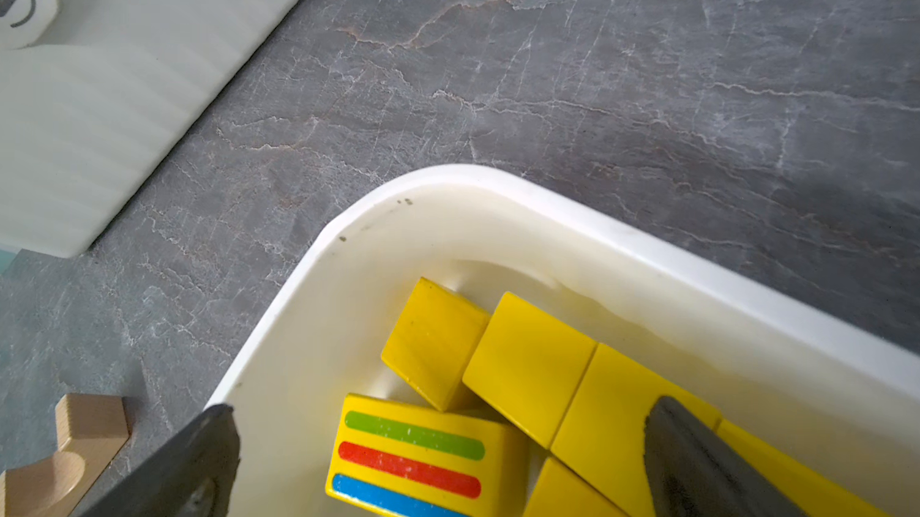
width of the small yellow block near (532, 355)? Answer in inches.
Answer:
The breadth of the small yellow block near (532, 355) is about 1.2 in.
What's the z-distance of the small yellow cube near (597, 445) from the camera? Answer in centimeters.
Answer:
Seen from the camera, the small yellow cube near (597, 445) lies at a depth of 10.7 cm.
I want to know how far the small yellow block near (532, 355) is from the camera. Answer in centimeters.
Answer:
The camera sees the small yellow block near (532, 355) at a depth of 12.4 cm.
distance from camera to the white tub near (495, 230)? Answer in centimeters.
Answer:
Looking through the camera, the white tub near (495, 230) is about 12.8 cm away.
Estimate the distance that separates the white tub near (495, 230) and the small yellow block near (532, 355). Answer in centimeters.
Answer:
The distance from the white tub near (495, 230) to the small yellow block near (532, 355) is 3.6 cm.
